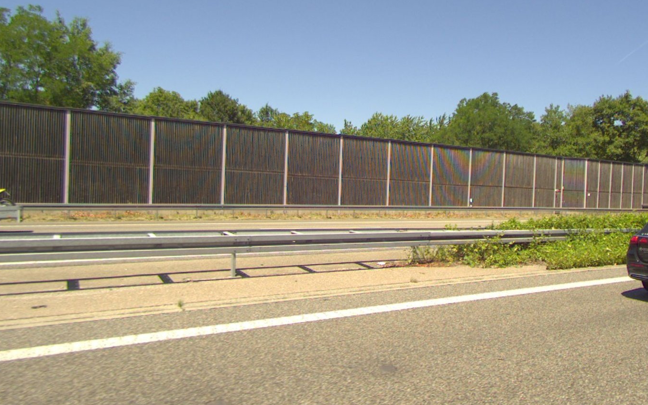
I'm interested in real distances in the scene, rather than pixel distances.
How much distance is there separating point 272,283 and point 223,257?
257cm

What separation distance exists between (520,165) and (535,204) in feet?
12.9

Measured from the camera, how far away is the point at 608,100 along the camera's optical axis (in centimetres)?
4960

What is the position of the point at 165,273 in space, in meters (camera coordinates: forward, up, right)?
(8.20, -1.16, -2.69)

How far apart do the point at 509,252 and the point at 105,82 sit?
29.5 meters

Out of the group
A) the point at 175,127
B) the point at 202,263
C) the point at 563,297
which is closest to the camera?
the point at 563,297

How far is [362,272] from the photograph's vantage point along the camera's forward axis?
342 inches

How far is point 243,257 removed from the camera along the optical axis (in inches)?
393

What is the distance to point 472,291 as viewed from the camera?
719cm

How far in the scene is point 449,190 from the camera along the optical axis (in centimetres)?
3684

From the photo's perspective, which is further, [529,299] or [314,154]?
[314,154]

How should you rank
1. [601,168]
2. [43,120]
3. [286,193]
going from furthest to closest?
[601,168]
[286,193]
[43,120]

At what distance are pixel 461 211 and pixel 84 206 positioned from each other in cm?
2664

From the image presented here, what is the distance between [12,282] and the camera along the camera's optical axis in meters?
7.37

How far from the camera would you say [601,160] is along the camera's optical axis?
147 ft

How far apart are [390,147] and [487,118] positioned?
19.5 metres

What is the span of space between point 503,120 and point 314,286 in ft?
160

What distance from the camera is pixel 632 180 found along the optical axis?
47.8 metres

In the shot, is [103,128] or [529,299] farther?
[103,128]

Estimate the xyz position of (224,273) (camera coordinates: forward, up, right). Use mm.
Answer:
(8382, -1200, -1739)

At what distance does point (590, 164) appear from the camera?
44.0 m

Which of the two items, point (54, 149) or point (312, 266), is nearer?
point (312, 266)

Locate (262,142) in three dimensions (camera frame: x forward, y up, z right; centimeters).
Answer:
(2953, 359, -383)
